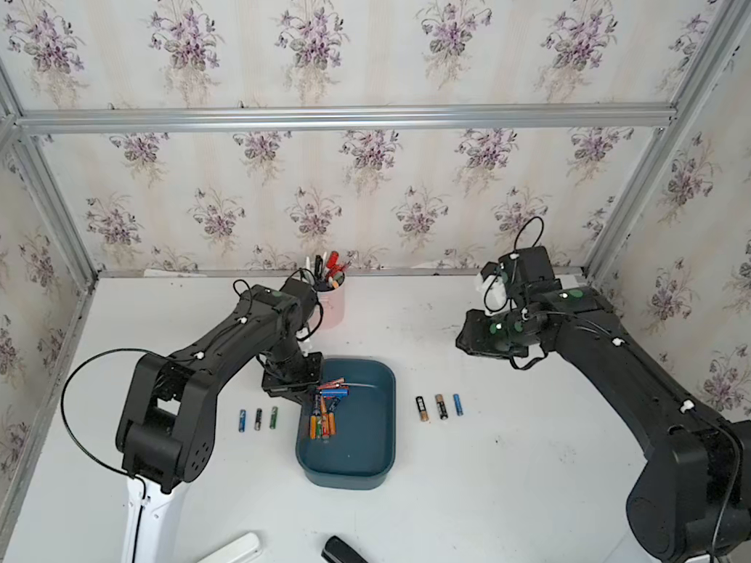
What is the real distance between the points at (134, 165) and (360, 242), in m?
0.506
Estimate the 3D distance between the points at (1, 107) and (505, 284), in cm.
88.9
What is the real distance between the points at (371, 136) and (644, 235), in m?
0.605
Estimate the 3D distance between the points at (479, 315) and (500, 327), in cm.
5.2
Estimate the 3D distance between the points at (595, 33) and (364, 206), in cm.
50.5
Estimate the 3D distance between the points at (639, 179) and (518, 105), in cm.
31.0
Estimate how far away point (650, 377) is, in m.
0.526
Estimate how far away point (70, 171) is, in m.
1.059
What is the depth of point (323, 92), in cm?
96.1
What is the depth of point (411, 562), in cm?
82.7
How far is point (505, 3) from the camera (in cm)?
85.1
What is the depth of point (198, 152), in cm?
104.2
